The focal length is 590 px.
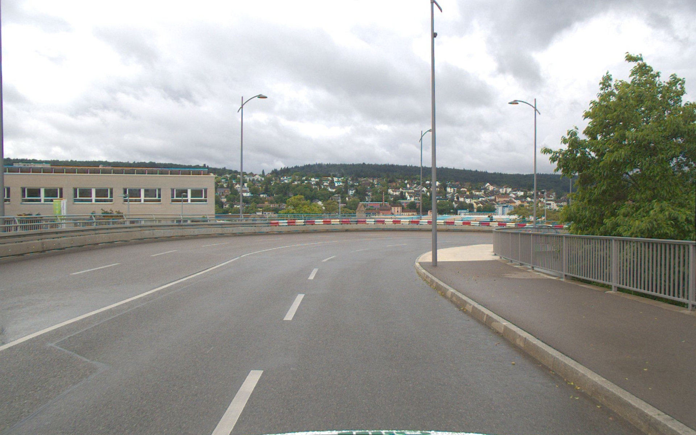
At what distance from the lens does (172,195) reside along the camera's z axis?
65.9 m

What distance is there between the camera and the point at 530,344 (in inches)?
275

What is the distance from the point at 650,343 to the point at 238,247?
21.5 m

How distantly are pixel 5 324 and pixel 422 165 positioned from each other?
46.6 meters

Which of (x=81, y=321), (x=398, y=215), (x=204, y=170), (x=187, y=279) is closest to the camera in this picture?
(x=81, y=321)

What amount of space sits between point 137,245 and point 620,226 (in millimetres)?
20008

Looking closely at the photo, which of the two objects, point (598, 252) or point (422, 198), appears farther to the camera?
point (422, 198)

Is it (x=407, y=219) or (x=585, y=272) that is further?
(x=407, y=219)

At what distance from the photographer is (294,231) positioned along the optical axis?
138 ft

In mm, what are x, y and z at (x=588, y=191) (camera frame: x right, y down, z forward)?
(5721, -510, 14262)

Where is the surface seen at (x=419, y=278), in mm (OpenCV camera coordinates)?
(1772, 1660, 15792)

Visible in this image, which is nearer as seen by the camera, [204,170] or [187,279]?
[187,279]

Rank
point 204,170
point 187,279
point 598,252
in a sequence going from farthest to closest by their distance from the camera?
1. point 204,170
2. point 187,279
3. point 598,252

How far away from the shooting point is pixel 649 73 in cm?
1372

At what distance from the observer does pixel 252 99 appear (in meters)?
37.6

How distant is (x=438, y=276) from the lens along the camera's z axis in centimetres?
1493

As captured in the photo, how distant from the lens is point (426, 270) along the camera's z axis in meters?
16.9

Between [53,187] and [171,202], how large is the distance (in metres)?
12.1

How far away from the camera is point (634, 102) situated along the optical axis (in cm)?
1387

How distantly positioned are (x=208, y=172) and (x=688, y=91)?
59841 millimetres

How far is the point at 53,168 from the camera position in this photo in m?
63.3

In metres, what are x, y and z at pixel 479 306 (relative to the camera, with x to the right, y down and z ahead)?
(2.07, 1.45, 9.63)

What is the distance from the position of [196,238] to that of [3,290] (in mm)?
20225
